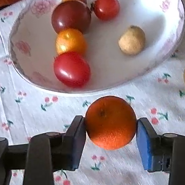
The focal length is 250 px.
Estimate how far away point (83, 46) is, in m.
0.233
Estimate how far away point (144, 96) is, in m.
0.218
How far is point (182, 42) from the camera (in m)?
0.247
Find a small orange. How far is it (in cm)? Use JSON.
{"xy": [110, 122], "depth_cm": 14.4}
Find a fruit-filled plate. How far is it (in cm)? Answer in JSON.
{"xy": [167, 6], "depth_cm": 25.2}
